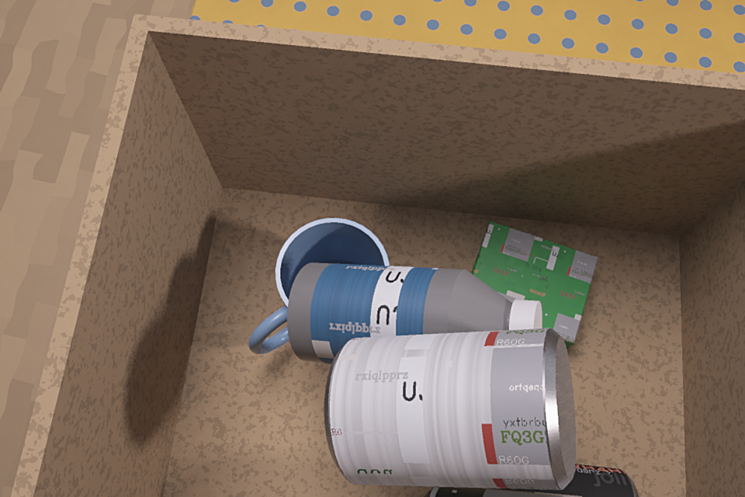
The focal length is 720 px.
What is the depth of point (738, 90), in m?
0.393
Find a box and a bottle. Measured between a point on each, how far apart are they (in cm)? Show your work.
Box: pixel (537, 275), depth ~ 55.4 cm
Bottle: pixel (393, 306), depth ~ 40.0 cm
Difference across the image ~ 11.5 cm
Depth difference = 55.4 - 40.0 = 15.4 cm
Distance = sqrt(difference across the image**2 + depth difference**2) = sqrt(11.5**2 + 15.4**2) = 19.2 cm
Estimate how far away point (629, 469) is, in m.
0.537
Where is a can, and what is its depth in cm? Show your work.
Position in the image: (453, 410)
Edge pixels: (450, 333), (450, 486)
Size in the image = 486 - 333 = 153 px
Physical size ~ 7.1 cm
Depth = focal length * physical size / size in the image = 720 * 7.1 / 153 = 33.4 cm
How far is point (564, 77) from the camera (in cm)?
39.9
